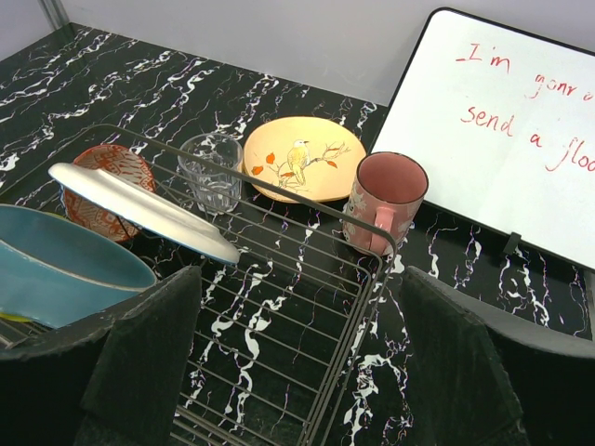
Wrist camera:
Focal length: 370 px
Which half of a non-mirrored copy of this photo contains the part of the small red-patterned bowl located at (114, 158), right or left?

left

Would panning the wrist camera slightly left bring the small red-patterned bowl located at (114, 158) nearer the image centre?

yes

